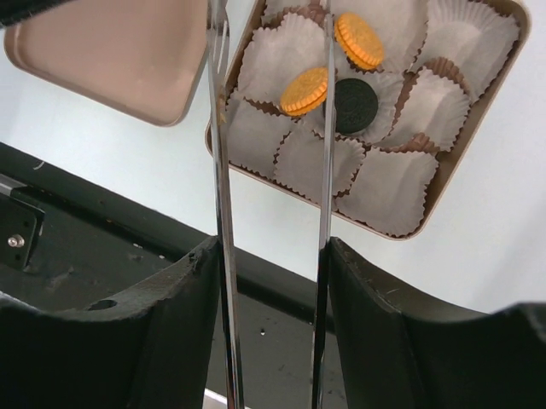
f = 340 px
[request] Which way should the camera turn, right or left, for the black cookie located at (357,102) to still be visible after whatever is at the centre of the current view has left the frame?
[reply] right
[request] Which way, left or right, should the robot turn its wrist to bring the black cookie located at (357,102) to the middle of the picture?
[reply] right
